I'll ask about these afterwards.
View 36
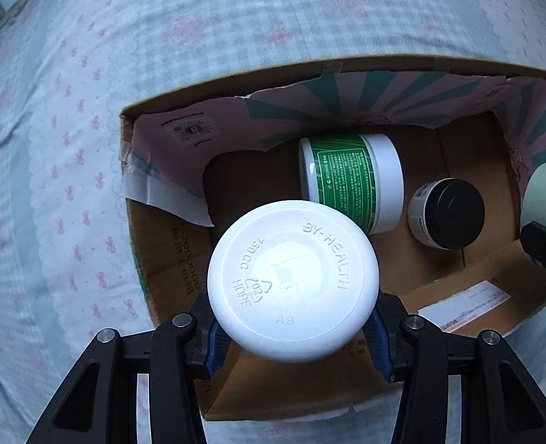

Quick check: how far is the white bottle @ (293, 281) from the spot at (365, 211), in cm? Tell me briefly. 7.4 centimetres or so.
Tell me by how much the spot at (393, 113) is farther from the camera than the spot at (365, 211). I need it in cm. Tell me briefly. Something like 2.4 centimetres.
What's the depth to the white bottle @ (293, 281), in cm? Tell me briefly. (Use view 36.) The camera is 8.1 centimetres from the white bottle @ (293, 281).
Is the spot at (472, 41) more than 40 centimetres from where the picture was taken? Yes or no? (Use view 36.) no
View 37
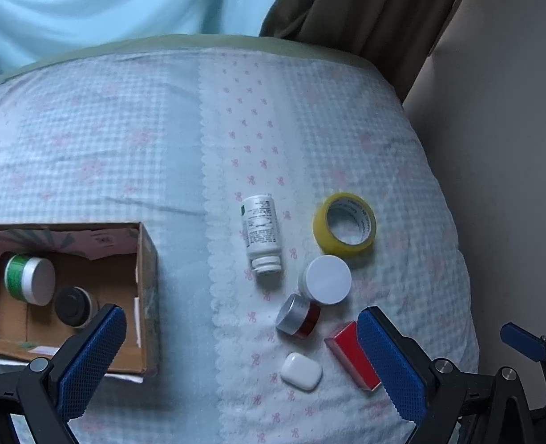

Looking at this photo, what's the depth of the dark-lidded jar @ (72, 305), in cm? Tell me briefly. The dark-lidded jar @ (72, 305) sits about 25.1 centimetres away.
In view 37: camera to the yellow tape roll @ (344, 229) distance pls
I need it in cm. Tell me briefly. 41.6 centimetres from the camera.
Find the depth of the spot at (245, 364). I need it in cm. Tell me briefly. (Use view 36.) About 15.9 centimetres from the camera.
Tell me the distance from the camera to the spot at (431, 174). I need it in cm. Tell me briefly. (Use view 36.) I'd say 18.8 centimetres.
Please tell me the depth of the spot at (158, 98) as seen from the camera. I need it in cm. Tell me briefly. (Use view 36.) Somewhere near 10.7 centimetres.
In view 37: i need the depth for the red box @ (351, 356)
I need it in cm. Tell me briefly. Roughly 31.2 centimetres from the viewpoint.
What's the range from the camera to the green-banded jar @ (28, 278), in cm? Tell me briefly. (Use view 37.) It's about 23.0 centimetres away.
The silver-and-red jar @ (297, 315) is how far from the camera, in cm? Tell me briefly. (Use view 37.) 31.4 centimetres from the camera.
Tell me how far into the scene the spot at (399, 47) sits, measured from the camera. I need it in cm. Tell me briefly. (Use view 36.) 18.4 centimetres or so.
